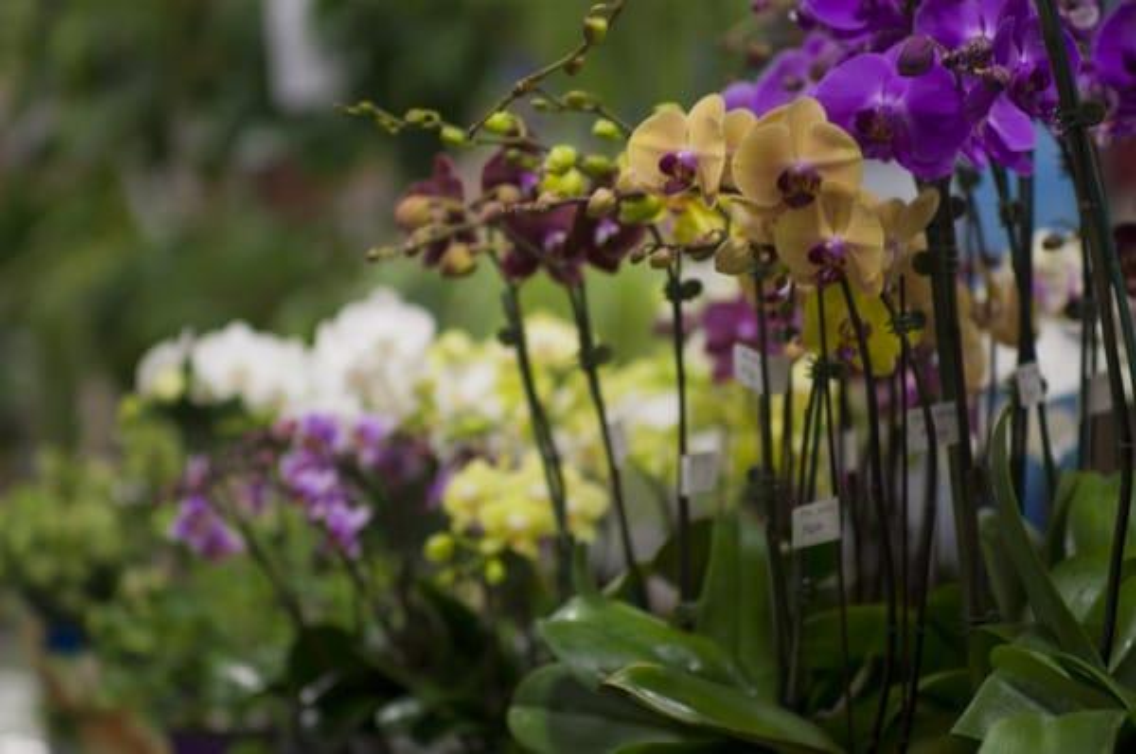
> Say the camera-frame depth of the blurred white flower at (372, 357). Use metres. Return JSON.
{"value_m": 2.53}
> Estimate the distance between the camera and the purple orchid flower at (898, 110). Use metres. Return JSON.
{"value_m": 1.68}
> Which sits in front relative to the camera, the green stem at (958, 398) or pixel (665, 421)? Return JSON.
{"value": "green stem at (958, 398)"}
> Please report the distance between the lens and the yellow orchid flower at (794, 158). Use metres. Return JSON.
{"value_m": 1.66}
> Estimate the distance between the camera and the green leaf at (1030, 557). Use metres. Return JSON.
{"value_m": 1.69}
